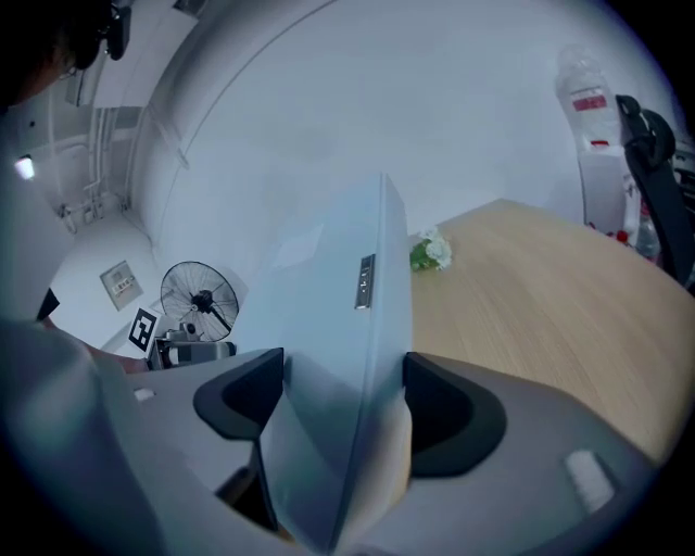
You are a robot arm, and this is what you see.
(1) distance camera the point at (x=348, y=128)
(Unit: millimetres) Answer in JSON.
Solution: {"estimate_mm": 601}
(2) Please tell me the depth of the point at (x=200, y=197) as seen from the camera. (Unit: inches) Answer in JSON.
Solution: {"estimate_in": 38.7}
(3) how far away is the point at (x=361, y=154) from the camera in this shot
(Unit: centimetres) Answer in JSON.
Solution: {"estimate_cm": 64.8}
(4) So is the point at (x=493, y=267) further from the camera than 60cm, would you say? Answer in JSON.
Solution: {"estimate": false}
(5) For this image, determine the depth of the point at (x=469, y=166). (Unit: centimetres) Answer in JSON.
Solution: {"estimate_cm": 54.2}
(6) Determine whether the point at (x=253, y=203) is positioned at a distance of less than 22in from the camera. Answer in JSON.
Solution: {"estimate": false}
